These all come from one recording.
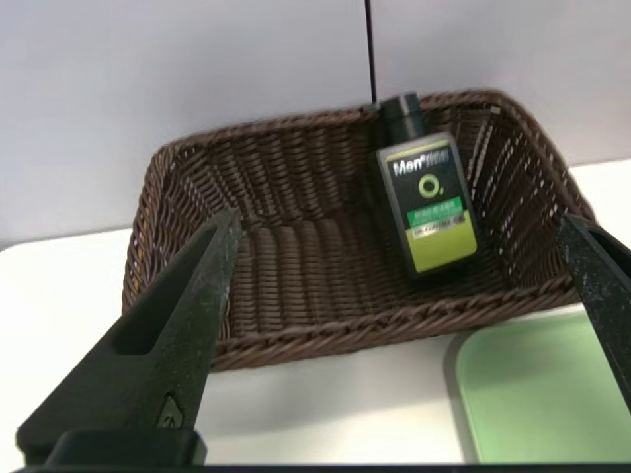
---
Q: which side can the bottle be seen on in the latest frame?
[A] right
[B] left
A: A
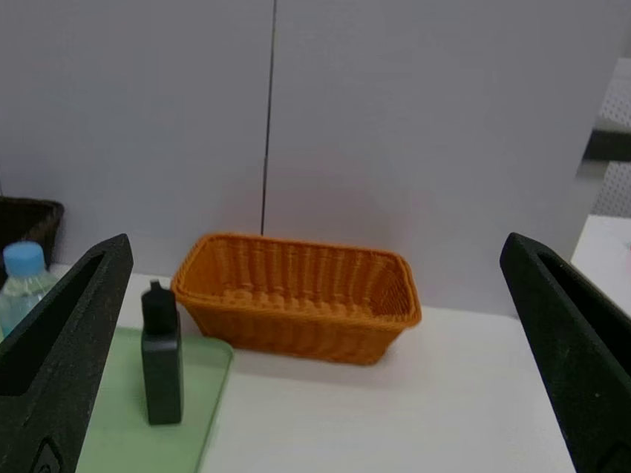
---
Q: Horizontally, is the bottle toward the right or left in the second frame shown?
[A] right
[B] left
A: B
